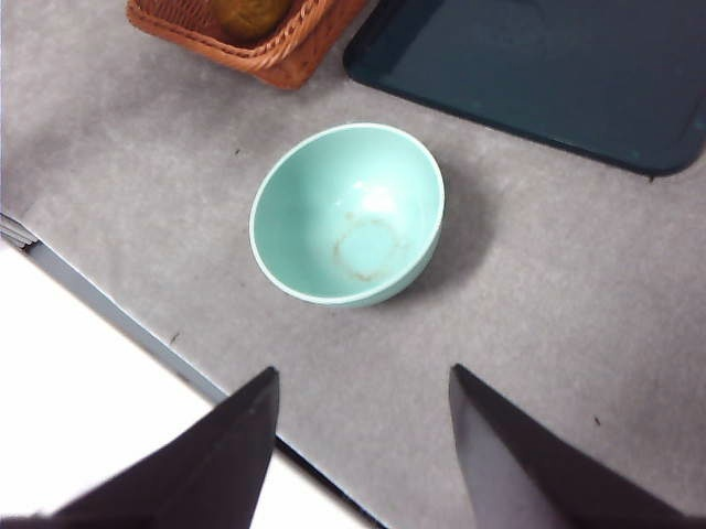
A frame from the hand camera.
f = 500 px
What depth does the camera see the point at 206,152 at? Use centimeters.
41.8
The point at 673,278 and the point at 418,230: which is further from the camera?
point at 418,230
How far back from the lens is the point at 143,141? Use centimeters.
44.5
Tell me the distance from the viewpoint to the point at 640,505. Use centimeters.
6.7
